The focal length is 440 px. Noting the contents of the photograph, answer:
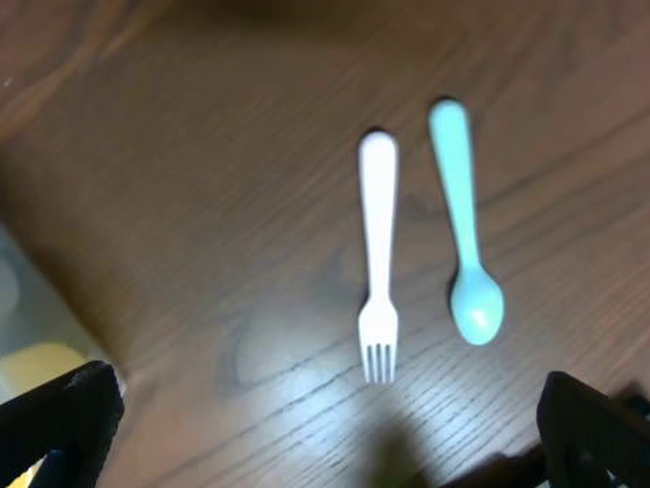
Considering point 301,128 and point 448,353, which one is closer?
point 301,128

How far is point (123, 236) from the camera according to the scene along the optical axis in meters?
0.285

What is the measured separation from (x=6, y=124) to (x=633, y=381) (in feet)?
1.473

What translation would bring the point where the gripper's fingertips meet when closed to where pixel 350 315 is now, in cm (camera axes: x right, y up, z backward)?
(1.7, -1.3, -19.9)

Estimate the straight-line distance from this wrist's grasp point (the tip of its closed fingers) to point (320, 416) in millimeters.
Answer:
228

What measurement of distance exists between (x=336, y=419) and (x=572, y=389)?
0.246m

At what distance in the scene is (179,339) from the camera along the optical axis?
11.68 inches

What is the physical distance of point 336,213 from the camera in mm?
283

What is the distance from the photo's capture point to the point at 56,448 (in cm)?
7.7

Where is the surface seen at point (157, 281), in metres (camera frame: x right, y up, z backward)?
(-0.111, -0.025, -0.290)

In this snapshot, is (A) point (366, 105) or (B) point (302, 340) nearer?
(A) point (366, 105)

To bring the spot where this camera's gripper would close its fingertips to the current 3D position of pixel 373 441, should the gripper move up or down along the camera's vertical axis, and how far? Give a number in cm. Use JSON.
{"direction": "down", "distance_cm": 10.5}

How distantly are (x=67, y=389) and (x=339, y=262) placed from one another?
0.706 feet

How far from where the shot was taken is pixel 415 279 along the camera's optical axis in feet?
0.952

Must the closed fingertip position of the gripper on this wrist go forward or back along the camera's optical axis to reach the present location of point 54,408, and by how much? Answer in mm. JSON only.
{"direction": "back", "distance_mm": 18}

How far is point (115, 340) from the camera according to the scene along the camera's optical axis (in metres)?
0.297

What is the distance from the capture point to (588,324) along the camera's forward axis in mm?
296

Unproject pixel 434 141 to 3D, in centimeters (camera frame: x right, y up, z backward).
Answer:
(6.7, 6.3, -27.1)

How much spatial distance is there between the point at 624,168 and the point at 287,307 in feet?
0.768

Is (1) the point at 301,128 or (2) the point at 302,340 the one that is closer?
(1) the point at 301,128

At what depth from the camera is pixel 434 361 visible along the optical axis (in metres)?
0.300

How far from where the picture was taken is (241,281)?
11.42 inches

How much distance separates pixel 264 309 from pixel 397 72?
173 mm

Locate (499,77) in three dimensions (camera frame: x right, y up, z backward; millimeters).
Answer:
(107, 102, -269)

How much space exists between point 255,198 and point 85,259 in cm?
12.0
